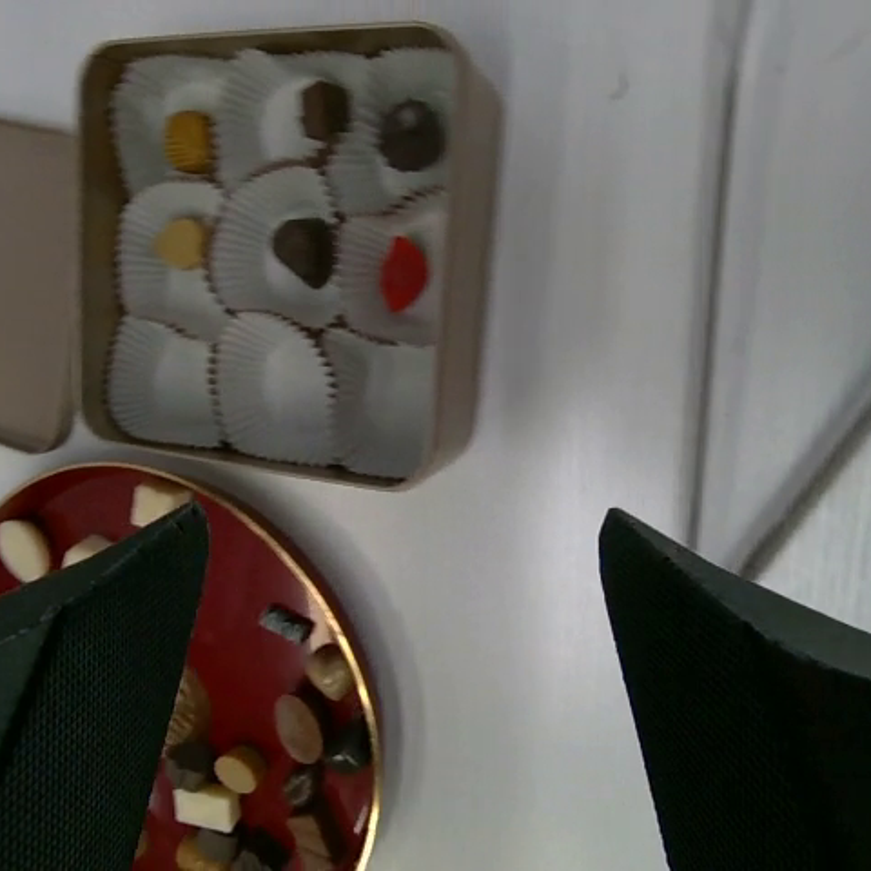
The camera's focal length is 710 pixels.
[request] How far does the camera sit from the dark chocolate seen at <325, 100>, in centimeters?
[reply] 31.4 centimeters or so.
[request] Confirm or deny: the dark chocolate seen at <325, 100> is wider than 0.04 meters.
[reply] no
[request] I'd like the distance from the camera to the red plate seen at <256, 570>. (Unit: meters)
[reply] It's roughly 0.385 meters from the lens.
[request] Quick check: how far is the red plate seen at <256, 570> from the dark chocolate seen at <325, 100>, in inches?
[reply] About 9.3 inches apart.
